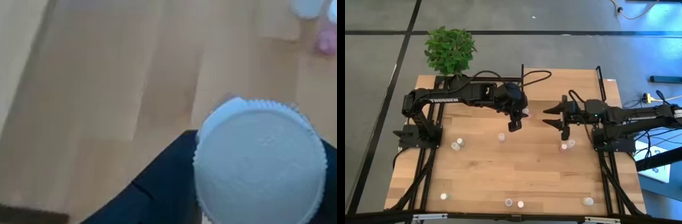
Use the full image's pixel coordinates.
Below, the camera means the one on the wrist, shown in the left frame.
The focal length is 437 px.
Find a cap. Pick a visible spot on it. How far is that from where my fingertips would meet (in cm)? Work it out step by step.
Where the fingertips would meet: at (257, 155), depth ≈ 11.0 cm
Cap: at (202, 186), depth ≈ 8.2 cm
Forward = object depth - fingertip depth = 8.2 - 11.0 = -2.8 cm
Right of the fingertips ≈ -1.3 cm
Down from the fingertips ≈ 0.1 cm
Total distance = √(forward² + right² + down²) = √((-2.8)² + (-1.3)² + 0.1²) = 3.1 cm
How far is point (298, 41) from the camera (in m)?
0.434
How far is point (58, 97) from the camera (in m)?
0.402
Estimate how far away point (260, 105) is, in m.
0.087
